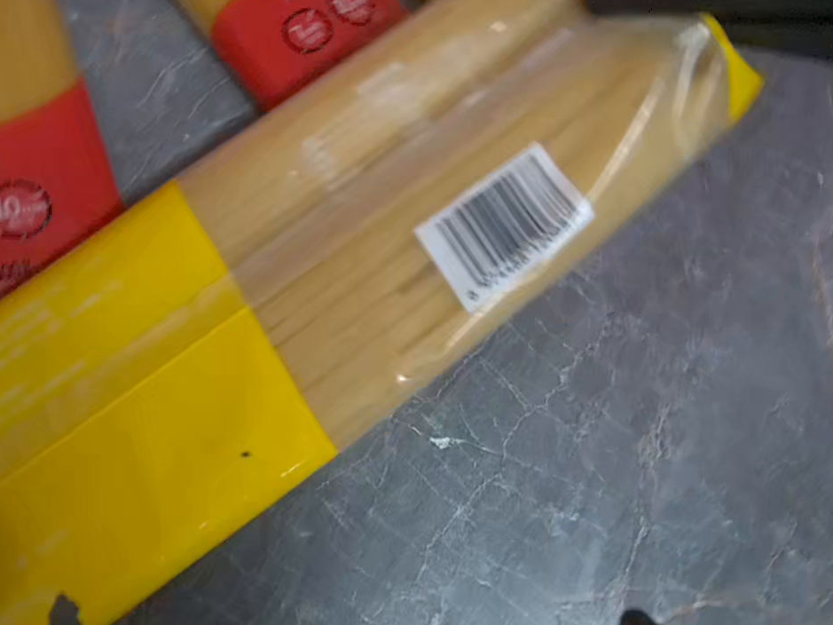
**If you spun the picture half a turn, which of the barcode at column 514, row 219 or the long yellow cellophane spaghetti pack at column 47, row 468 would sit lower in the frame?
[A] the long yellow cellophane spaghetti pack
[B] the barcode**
[B]

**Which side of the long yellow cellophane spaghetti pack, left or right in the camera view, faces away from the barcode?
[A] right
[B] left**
[B]

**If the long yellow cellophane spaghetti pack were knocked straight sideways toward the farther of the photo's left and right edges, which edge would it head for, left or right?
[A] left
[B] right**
[B]

